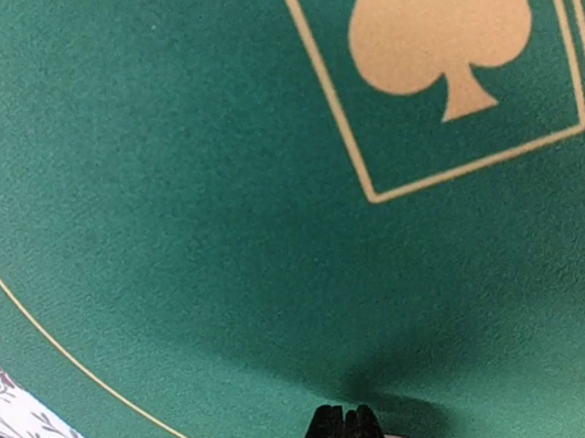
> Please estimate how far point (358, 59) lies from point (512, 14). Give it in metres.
~0.027 metres
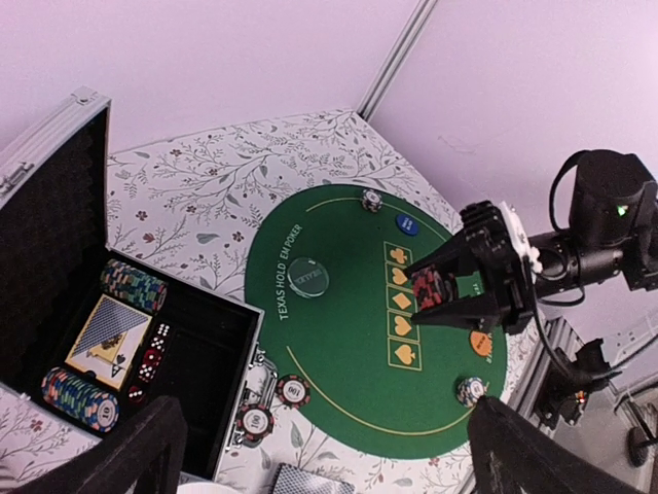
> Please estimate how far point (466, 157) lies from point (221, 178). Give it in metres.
~0.552 metres
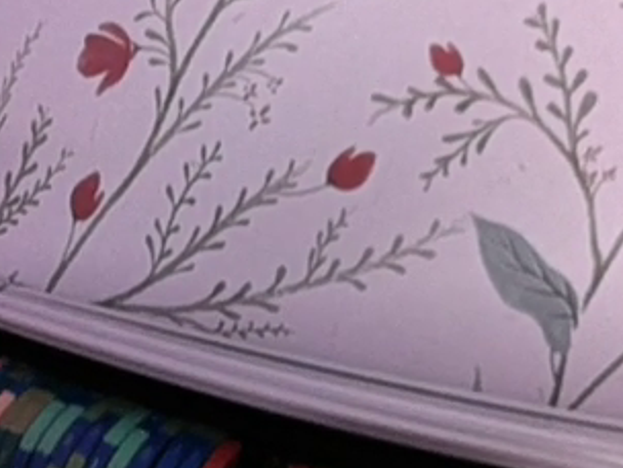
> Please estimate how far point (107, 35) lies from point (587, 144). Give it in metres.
~0.107 metres
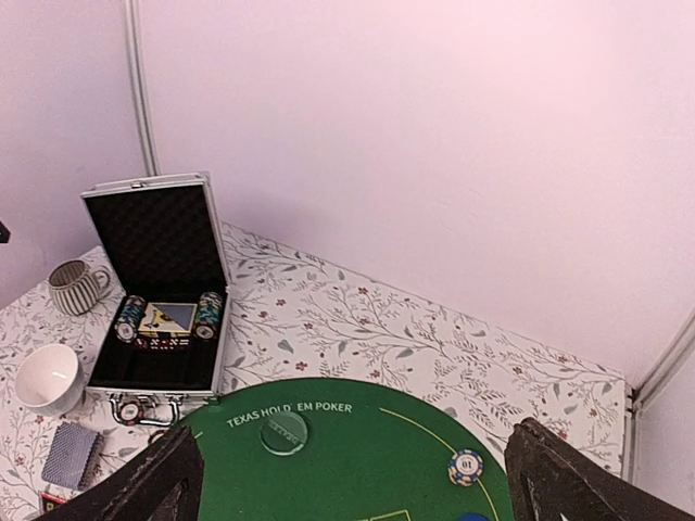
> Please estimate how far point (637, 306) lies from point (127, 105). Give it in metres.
~1.126 metres
